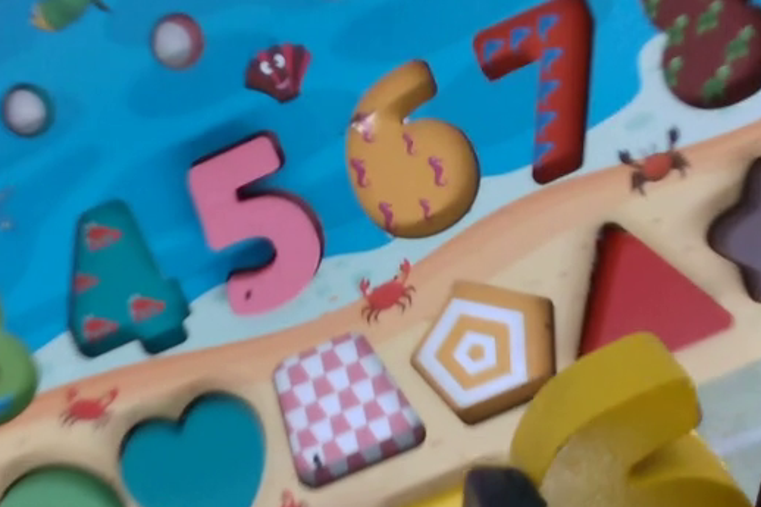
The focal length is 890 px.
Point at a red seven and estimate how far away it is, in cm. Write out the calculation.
Position in the image: (544, 78)
Edge pixels: (523, 12), (584, 145)
Span in pixels = √((584 − 523)² + (145 − 12)²) = 146 px
True span ≈ 3.3 cm
Depth = focal length × true span / span in pixels = 890 × 3.3 / 146 = 20.1 cm
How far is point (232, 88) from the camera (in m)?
0.202
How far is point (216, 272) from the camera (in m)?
0.210
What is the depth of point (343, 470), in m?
0.225
